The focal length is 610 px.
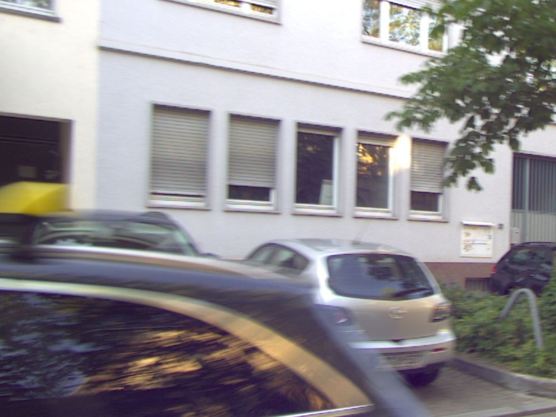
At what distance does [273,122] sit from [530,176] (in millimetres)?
8702

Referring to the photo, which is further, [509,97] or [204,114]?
[204,114]

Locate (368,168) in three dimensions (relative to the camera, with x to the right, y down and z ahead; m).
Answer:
(2.11, -0.88, 14.01)

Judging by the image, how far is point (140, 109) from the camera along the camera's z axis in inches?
430

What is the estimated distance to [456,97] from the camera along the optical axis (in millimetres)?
8332

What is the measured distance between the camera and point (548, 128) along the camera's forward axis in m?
14.7

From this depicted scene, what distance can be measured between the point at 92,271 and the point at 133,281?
0.10 meters

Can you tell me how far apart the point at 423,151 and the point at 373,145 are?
3.91 feet

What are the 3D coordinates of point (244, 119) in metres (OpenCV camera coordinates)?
(-0.59, -1.61, 11.78)

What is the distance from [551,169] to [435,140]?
3.75 m

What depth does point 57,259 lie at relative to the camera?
1521mm

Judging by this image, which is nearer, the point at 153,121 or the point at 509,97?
the point at 509,97

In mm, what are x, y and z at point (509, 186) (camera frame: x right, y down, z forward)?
(6862, -635, 17461)

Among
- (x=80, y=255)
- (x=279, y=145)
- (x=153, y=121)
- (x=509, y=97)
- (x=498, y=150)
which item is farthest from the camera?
(x=498, y=150)

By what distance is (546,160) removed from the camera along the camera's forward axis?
1616 centimetres

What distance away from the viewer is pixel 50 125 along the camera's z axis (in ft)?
43.1

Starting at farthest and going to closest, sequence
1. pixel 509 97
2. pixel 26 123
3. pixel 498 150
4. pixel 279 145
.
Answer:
pixel 498 150, pixel 26 123, pixel 279 145, pixel 509 97

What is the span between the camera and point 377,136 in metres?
12.9

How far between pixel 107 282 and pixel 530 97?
6.68 m

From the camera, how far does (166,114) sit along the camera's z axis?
11252 millimetres

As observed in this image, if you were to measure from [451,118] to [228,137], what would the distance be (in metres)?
5.26

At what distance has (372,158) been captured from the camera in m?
13.8

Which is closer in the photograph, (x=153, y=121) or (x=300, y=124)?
(x=153, y=121)
